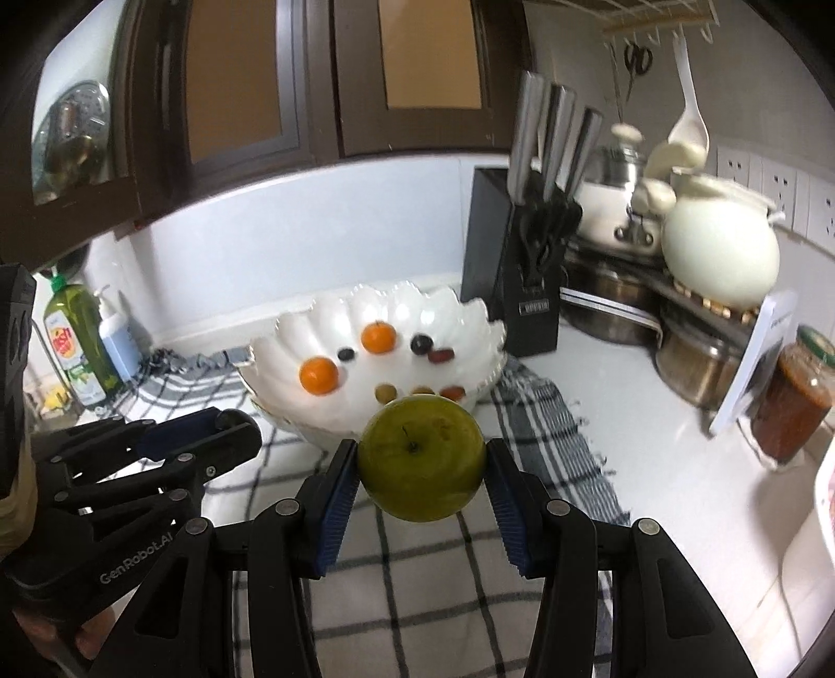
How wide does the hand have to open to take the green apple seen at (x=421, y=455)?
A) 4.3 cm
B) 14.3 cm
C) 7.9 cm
A

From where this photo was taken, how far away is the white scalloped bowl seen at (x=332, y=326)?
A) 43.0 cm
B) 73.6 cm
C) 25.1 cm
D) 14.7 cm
A

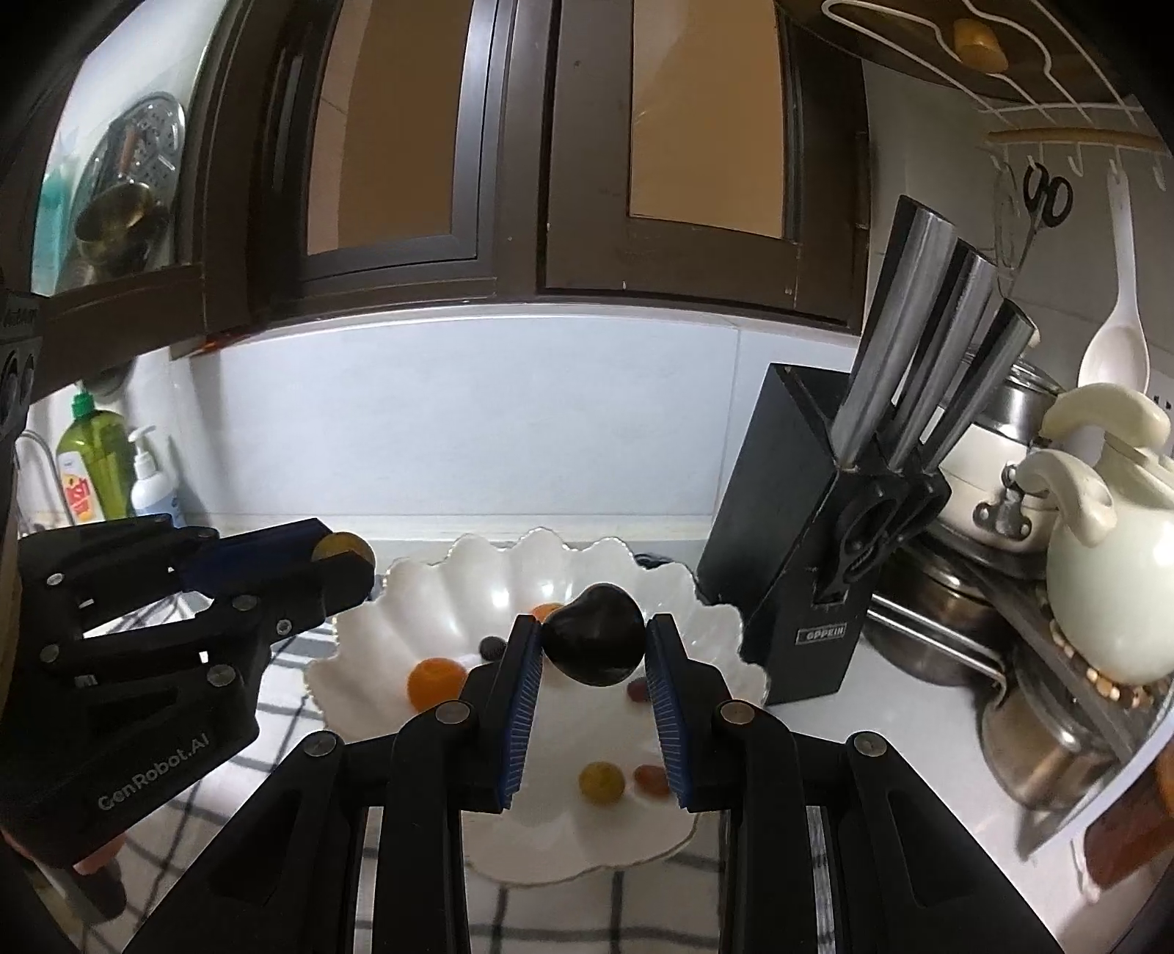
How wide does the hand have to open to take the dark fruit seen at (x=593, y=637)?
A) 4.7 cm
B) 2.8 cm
B

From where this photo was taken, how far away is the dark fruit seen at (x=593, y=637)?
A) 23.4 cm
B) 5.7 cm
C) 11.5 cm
C

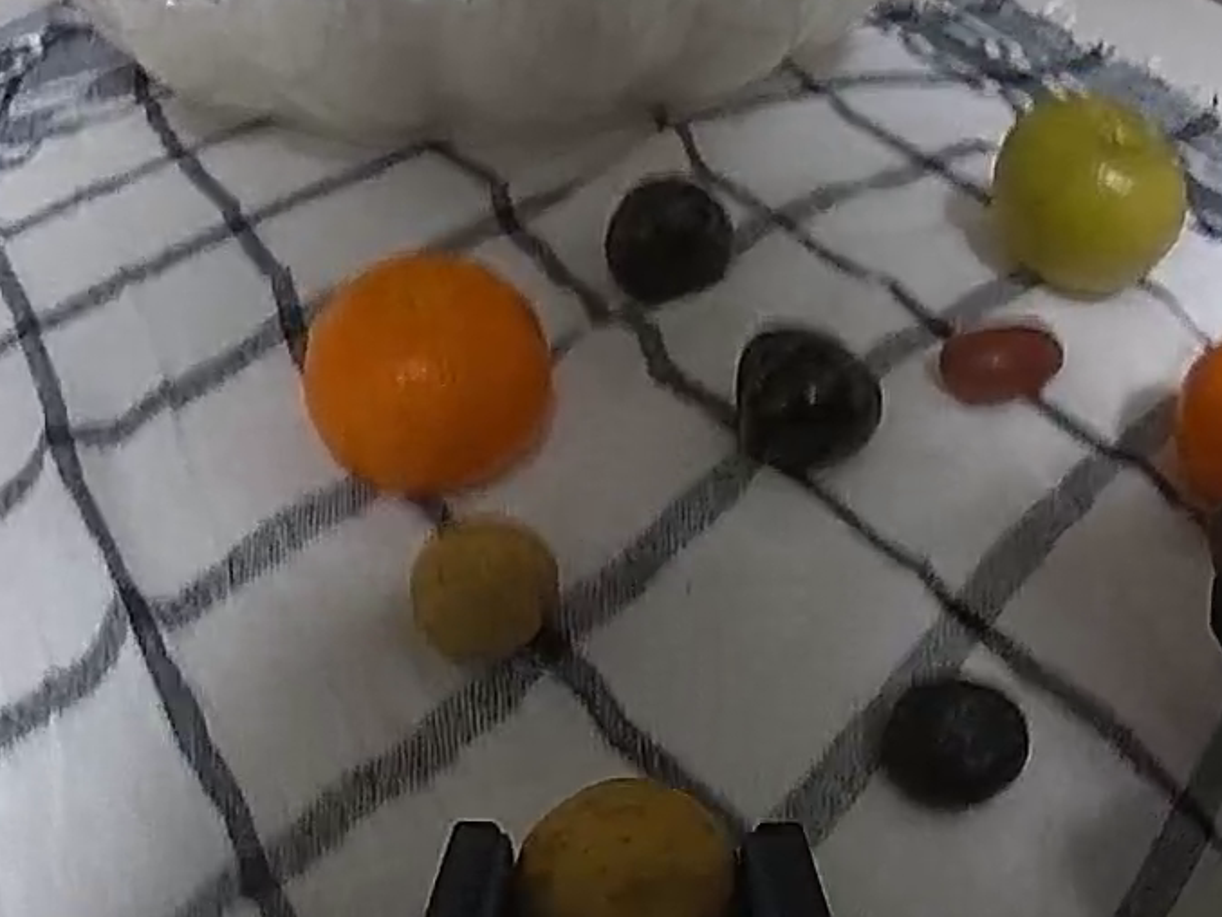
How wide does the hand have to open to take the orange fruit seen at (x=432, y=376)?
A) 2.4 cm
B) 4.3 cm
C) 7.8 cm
B

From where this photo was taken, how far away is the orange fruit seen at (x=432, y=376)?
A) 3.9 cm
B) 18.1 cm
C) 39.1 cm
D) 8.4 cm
B

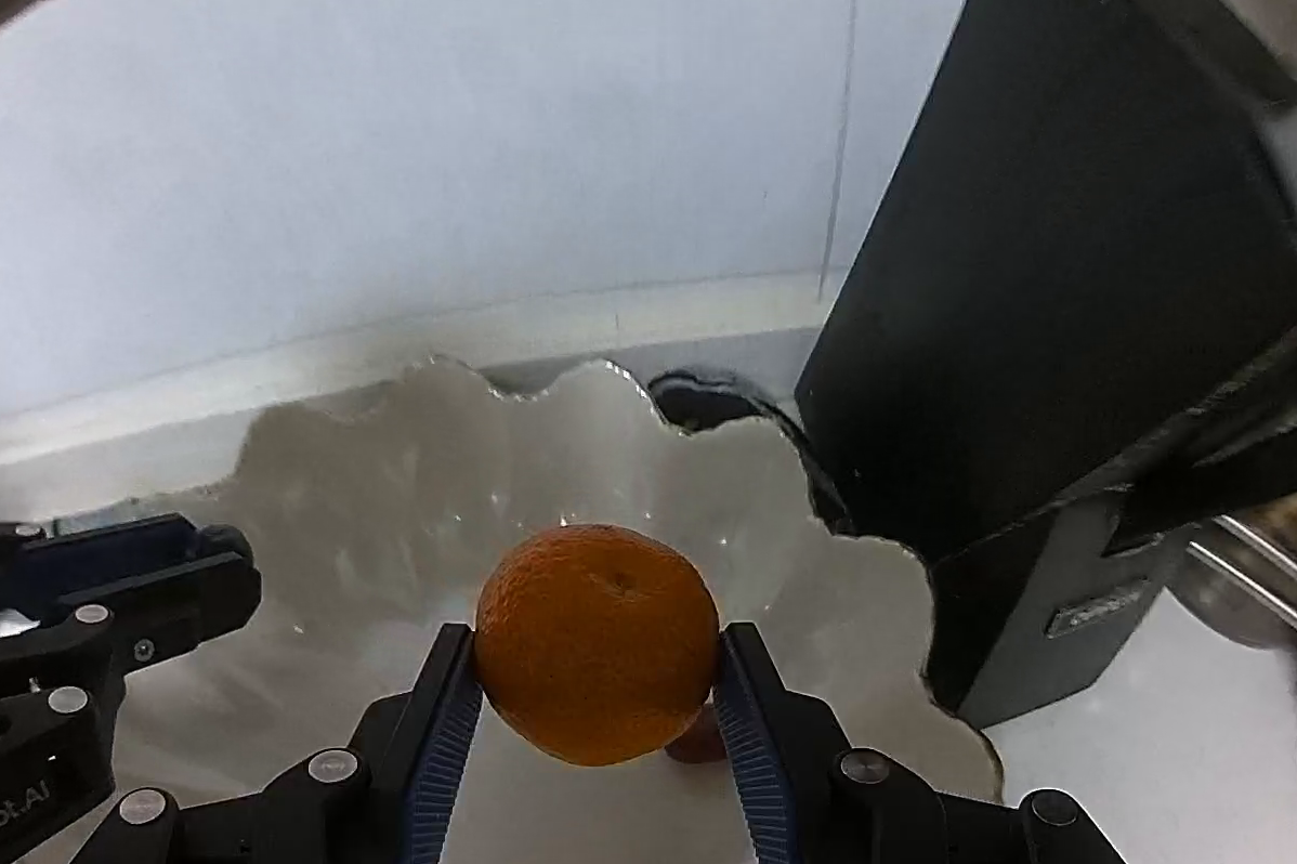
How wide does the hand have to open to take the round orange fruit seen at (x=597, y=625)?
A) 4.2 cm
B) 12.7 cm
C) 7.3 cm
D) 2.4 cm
A

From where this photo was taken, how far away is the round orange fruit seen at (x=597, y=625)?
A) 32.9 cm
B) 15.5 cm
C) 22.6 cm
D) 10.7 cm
D

